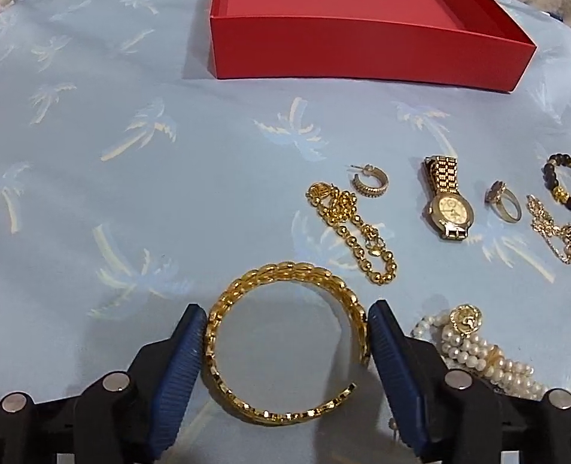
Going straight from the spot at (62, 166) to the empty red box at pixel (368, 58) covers 0.20m.
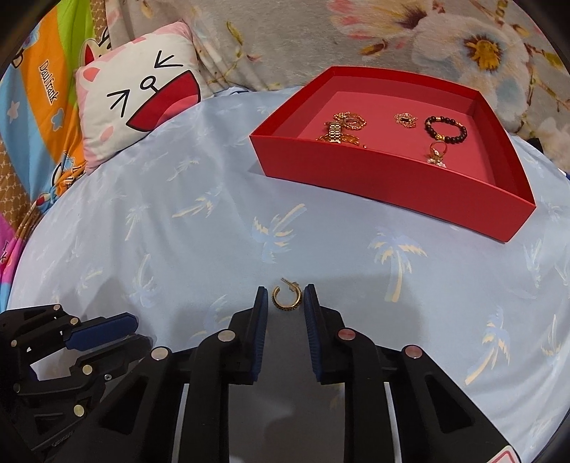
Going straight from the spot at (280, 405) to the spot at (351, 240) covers 0.11m.
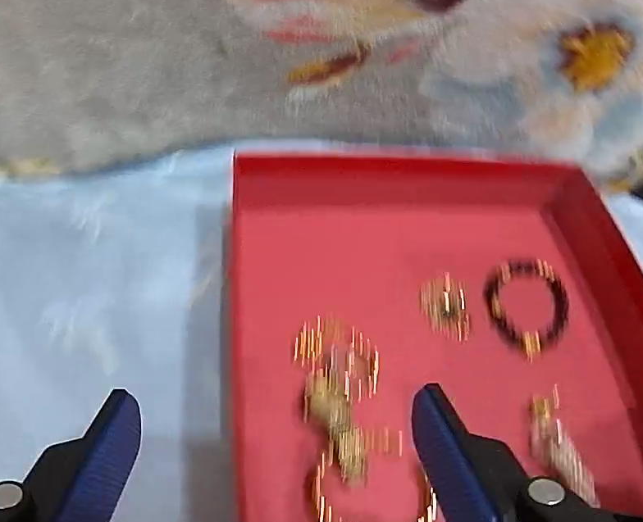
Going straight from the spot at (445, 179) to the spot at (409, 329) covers 0.11m.
